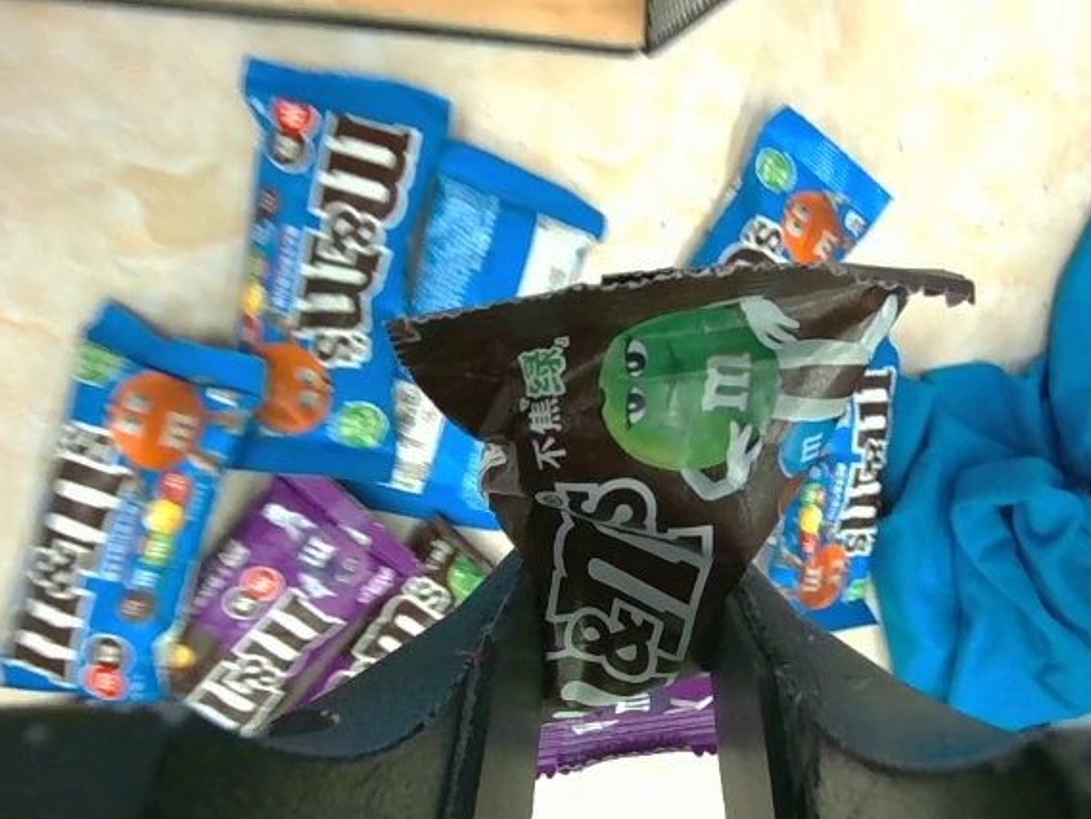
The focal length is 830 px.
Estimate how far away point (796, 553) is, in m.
0.35
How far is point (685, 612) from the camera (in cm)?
12.0
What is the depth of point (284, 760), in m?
0.04
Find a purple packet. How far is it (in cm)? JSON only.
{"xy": [307, 564], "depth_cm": 28.9}
